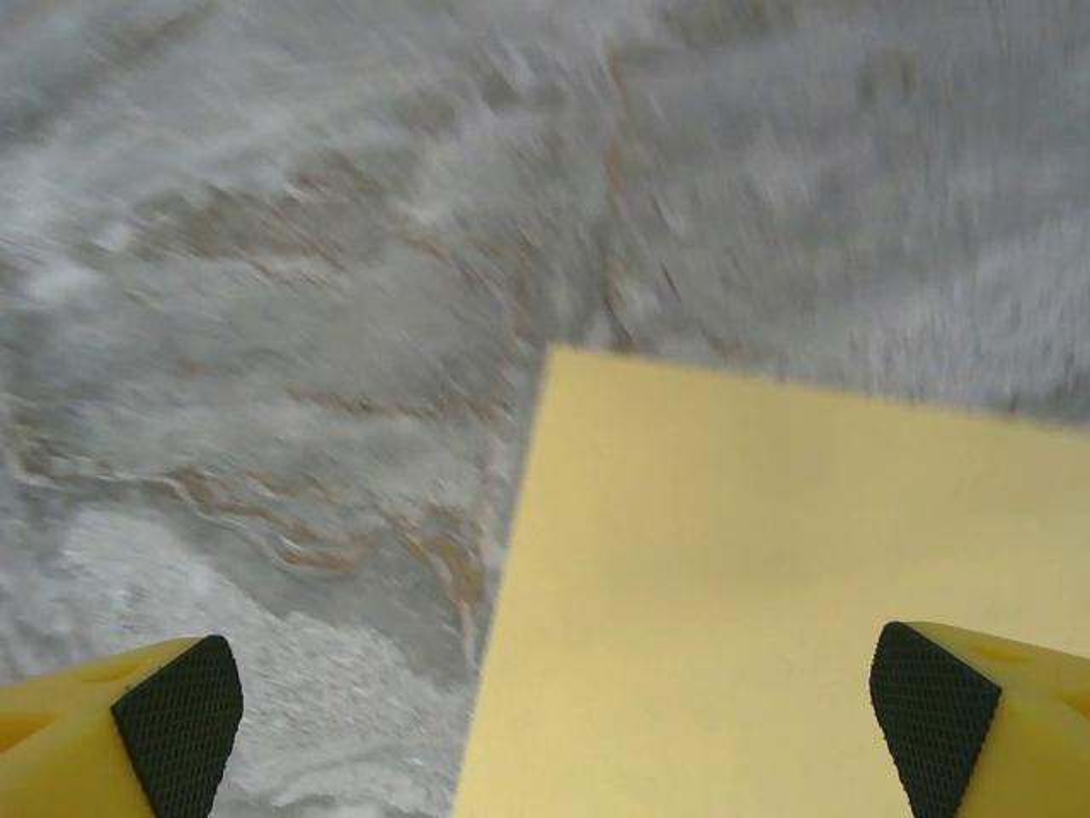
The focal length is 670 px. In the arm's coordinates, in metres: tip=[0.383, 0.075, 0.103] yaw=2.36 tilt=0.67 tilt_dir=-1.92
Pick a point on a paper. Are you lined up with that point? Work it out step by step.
Paper: at (721, 541)
Going straight down, the gripper lands at: (660, 590)
Gap right in the picture ≈ 0.017 m
Gap up in the picture ≈ 0.013 m
Picture right, in the arm's axes = (cos(yaw), sin(yaw)) = (cos(2.36), sin(2.36)) = (-0.710, 0.704)
Picture up, in the arm's axes = (-sin(yaw), cos(yaw)) = (-0.704, -0.710)
Move = gap right · picture right + gap up · picture up = 0.017 · (-0.710, 0.704) + 0.013 · (-0.704, -0.710) = (-0.021, 0.003) m
New position = tip + move = (0.383, 0.075) + (-0.021, 0.003) = (0.362, 0.078) m
Length of the move = √((-0.021)² + 0.003²) = 0.021 m
Lined up (within 0.02 m)? 0.021 ≥ 0.02, so no
